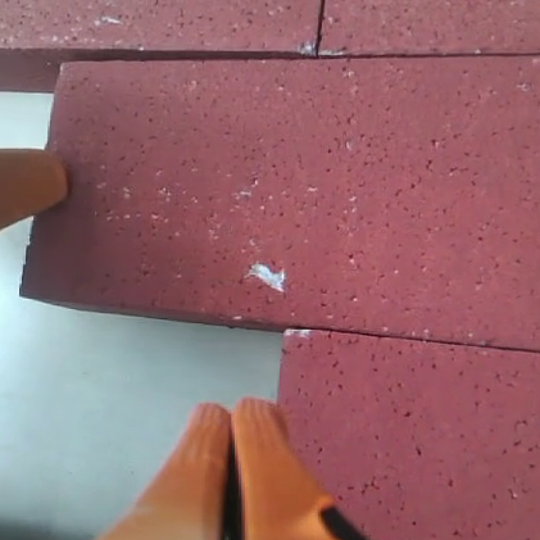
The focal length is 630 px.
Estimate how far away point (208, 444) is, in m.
0.096
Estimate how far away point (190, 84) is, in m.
0.292
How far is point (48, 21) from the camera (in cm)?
31.6
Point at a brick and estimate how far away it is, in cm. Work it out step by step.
Position in the image: (411, 191)
Edges: (300, 325), (319, 60)
Span in pixels = √((319 − 300)² + (325 − 60)²) = 266 px
Real span ≈ 11.6 cm
Distance = focal length × real span / span in pixels = 630 × 11.6 / 266 = 27.5 cm
